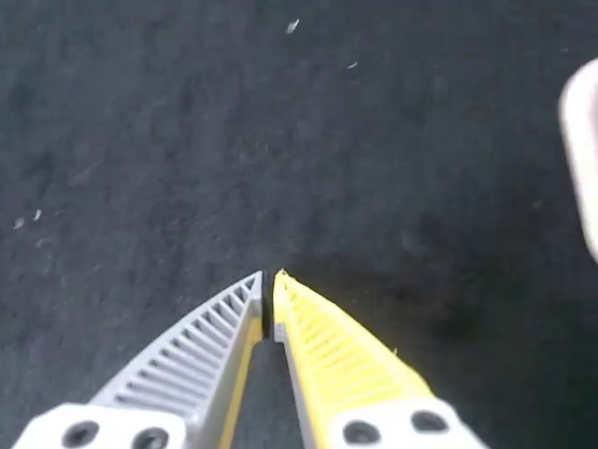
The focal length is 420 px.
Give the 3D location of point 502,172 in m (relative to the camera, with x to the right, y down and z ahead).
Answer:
(0.067, -0.017, 0.139)

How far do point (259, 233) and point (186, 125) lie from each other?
0.05 meters

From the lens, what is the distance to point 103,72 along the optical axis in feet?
0.52

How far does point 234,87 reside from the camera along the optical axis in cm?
15.2

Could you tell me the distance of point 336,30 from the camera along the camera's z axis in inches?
5.92

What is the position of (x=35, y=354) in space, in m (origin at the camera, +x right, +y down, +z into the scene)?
(-0.091, 0.045, 0.146)

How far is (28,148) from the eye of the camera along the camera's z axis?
15.6 centimetres

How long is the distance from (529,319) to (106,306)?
139 millimetres

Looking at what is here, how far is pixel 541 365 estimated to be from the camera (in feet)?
0.43

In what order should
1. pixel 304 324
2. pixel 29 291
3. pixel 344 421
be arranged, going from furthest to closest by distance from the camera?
pixel 29 291 > pixel 304 324 > pixel 344 421

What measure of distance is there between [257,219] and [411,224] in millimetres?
52

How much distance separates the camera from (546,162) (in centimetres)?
13.8

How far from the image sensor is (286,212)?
0.473ft

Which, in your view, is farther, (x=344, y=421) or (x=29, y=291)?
(x=29, y=291)

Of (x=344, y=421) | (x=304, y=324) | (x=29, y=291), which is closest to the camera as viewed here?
(x=344, y=421)

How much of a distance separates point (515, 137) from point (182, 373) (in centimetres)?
12.4

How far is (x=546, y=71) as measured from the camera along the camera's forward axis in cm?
14.1

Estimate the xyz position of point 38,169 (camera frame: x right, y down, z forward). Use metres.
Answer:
(-0.095, -0.020, 0.155)

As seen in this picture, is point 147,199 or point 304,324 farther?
point 147,199

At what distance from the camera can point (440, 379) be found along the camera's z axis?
5.23 inches

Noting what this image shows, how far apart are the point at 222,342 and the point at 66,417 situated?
0.115 feet

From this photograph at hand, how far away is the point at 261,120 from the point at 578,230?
0.11 metres
